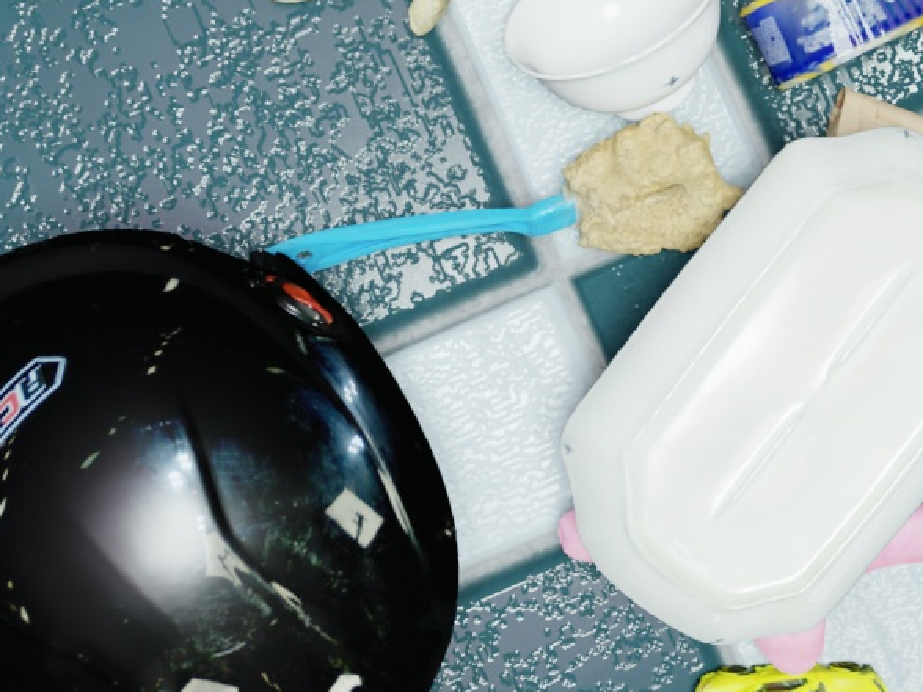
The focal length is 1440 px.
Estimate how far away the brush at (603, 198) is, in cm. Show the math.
Opposite edges: (309, 270), (706, 135)
Actual span parallel to the image plane ≈ 22.0 cm
Span in the image = √((706 - 309)² + (270 - 135)²) = 419 px
Distance from the camera = focal length × actual span / span in the image = 1440 × 22.0 / 419 = 75.6 cm
